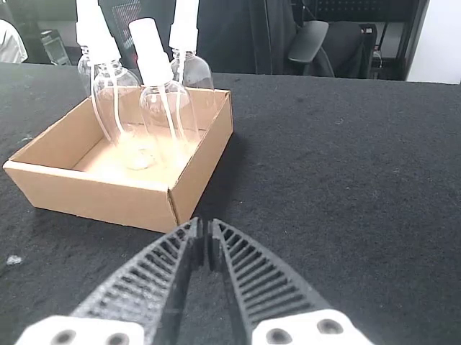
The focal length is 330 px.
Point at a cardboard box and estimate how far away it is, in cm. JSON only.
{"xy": [70, 158], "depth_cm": 33.2}
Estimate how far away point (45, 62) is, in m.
2.09
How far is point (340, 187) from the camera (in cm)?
27.1
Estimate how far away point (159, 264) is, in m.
0.10
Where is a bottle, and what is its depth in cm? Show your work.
Position in the image: (166, 104)
Edges: (140, 102), (182, 85)
Size in the image = √((182 - 140)² + (102 - 85)²) = 45 px
Physical size ≈ 3.6 cm
Distance = focal length · physical size / size in the image = 330 · 3.6 / 45 = 26.4 cm
